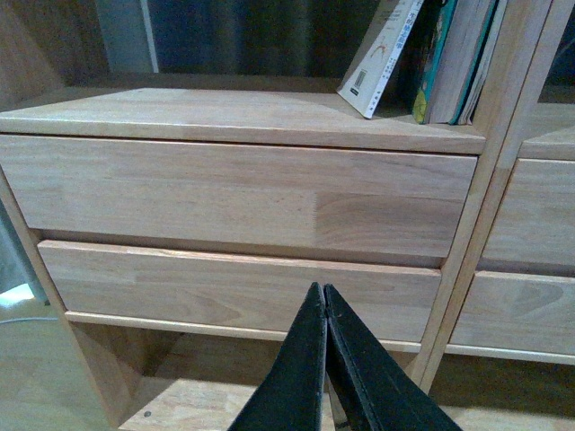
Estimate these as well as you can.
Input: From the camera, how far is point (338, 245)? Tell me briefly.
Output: Approximately 17.5 in.
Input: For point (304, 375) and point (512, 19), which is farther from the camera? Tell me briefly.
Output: Point (512, 19), I'd say.
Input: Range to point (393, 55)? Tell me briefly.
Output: About 15.0 in from the camera.
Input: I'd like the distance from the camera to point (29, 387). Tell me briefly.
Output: Estimated at 32.8 in.
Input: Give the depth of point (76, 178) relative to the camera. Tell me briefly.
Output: I'd say 17.1 in.
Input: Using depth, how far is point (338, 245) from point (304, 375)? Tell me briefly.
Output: Just about 15.2 in.
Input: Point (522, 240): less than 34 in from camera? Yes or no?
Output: Yes
